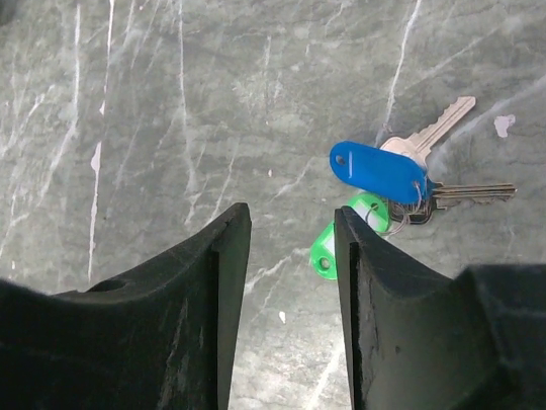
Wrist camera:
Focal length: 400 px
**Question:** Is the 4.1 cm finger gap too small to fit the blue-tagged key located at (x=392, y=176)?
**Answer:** no

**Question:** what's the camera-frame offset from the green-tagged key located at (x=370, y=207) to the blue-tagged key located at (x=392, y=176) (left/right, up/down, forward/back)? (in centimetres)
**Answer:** right: 0.7 cm, up: 1.4 cm and back: 1.4 cm

